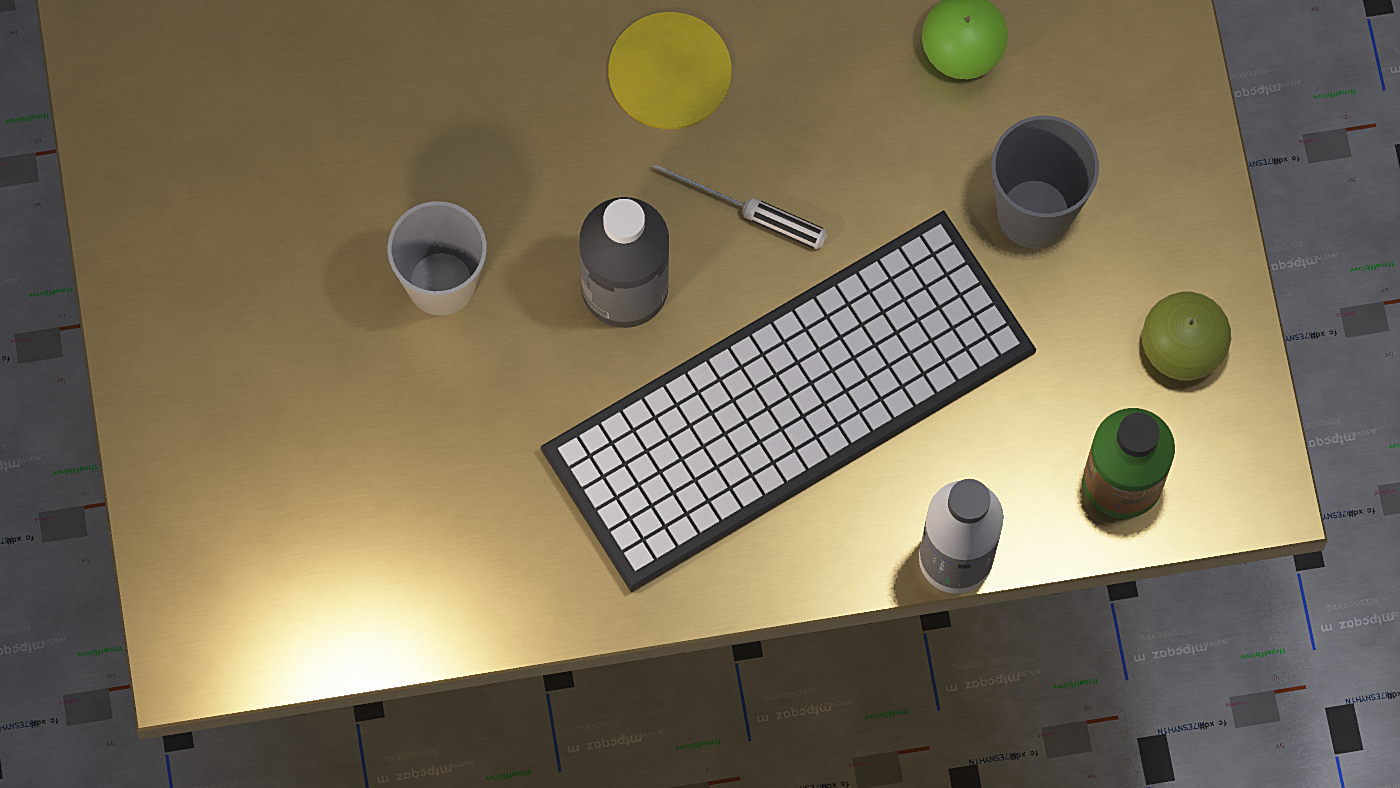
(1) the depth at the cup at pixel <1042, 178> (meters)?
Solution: That's 3.85 m.
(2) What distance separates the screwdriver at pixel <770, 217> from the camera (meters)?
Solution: I'd say 3.83 m.
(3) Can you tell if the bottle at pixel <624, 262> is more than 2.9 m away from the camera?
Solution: Yes
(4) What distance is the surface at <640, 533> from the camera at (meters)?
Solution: Roughly 3.76 m.
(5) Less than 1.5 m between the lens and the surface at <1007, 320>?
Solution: No
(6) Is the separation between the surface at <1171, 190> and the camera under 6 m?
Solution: Yes
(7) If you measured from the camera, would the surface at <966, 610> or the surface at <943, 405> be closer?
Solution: Pretty sure it's the surface at <943, 405>.
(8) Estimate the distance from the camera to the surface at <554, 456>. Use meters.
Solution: I'd estimate 3.77 m.
